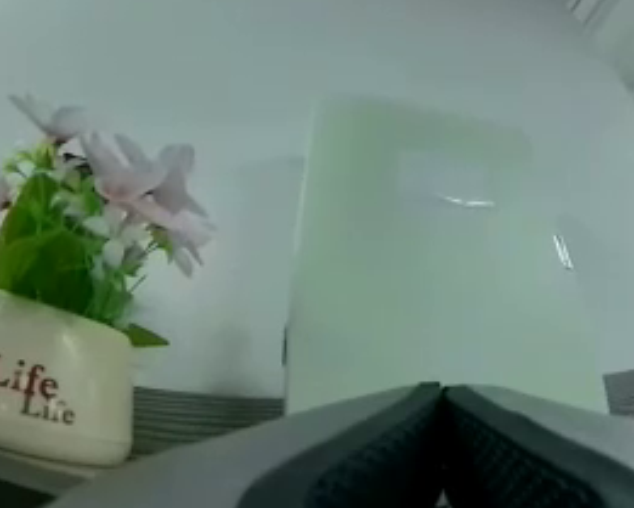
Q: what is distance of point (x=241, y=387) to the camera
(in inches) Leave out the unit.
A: 12
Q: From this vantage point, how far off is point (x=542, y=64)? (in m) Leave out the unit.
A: 0.60
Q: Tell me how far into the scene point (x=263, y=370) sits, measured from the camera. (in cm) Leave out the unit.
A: 32
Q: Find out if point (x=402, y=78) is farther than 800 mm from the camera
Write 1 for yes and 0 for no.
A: 0
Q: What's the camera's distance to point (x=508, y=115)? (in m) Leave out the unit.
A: 0.51
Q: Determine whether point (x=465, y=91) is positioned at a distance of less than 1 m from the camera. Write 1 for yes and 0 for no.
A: 1
